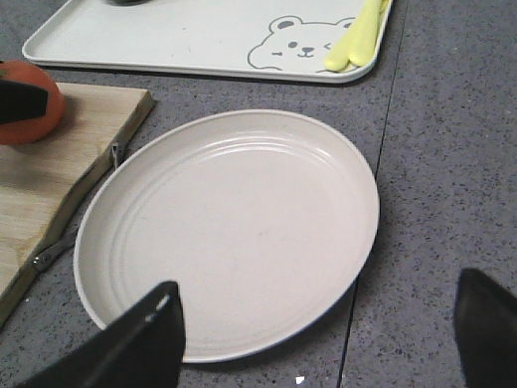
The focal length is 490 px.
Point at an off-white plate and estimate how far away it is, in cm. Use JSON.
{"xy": [251, 206], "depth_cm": 35.2}
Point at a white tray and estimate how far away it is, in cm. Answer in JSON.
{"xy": [206, 22], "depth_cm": 52.8}
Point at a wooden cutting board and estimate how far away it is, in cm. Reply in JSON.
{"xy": [47, 174], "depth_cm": 38.2}
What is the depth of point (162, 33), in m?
0.525
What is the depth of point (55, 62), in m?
0.498
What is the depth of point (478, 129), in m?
0.377
